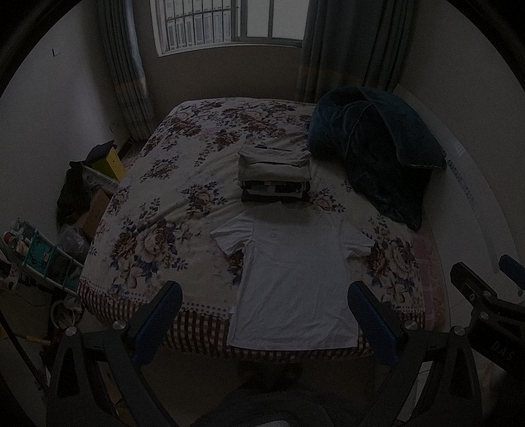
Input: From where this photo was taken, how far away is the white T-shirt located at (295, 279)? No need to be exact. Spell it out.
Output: six hundred eighty millimetres
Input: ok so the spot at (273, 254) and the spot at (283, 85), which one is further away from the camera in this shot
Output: the spot at (283, 85)
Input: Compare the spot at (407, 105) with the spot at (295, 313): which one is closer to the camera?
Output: the spot at (295, 313)
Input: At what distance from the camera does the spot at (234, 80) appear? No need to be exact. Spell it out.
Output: one thousand four hundred sixty-seven millimetres
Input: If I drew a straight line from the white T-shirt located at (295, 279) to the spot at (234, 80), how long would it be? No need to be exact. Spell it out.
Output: one thousand seven hundred fifteen millimetres
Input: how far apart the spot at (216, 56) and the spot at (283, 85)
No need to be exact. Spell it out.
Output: six hundred sixty-four millimetres
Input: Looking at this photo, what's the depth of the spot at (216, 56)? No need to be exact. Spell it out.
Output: one thousand two hundred sixty-five millimetres
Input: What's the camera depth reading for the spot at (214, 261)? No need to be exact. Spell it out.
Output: seven hundred eight millimetres
